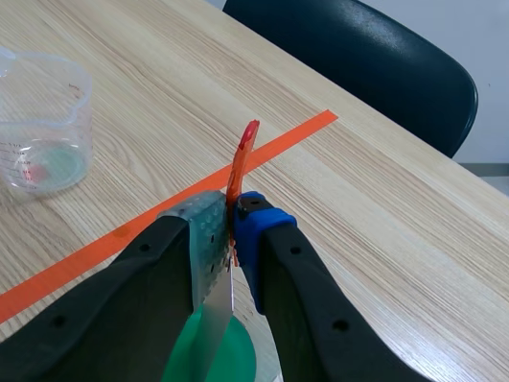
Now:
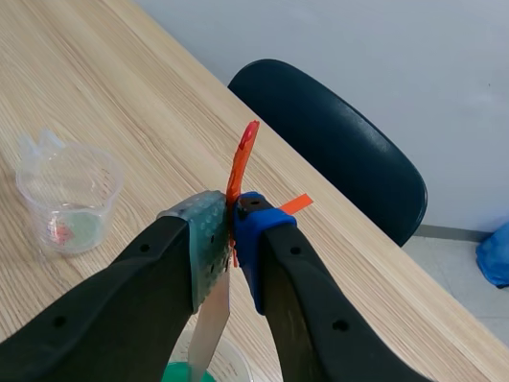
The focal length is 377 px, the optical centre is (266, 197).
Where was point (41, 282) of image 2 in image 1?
[11, 229]
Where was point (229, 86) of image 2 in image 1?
[224, 9]
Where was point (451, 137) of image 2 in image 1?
[483, 56]
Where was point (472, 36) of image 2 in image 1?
out of view
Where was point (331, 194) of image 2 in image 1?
[358, 108]
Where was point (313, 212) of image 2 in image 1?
[340, 128]
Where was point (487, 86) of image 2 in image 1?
out of view
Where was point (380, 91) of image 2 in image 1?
[397, 11]
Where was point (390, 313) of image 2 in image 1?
[451, 231]
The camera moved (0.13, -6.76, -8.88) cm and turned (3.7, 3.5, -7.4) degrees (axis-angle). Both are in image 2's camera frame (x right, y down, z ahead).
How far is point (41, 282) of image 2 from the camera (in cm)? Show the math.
Match in image 1: (11, 229)
Lens distortion: small
Corrected for the turn = (11, 229) rotated by (-3.7, -3.5, 7.4) degrees = (-29, 219)
Parallax in x = -29 - 41 = -70 px
Pixels from centre = -29 - 266 = -295 px
Depth = (focal length × move right - pixels from centre × move ahead) / parallax = (377 × 0.13 - (-295) × (-8.88)) / (-70) = (49.01 - 2619.6) / (-70) = -2570.59 / (-70) = 36.7 cm
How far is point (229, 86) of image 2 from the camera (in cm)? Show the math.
Match in image 1: (224, 9)
Lens distortion: small
Corrected for the turn = (224, 9) rotated by (-3.7, -3.5, 7.4) degrees = (225, 32)
Parallax in y = 32 - 86 = -54 px
Pixels from centre = 32 - 197 = -165 px
Depth = (focal length × move down - pixels from centre × move ahead) / parallax = (377 × (-6.76) - (-165) × (-8.88)) / (-54) = (-2548.52 - 1465.2) / (-54) = -4013.72 / (-54) = 74.3 cm
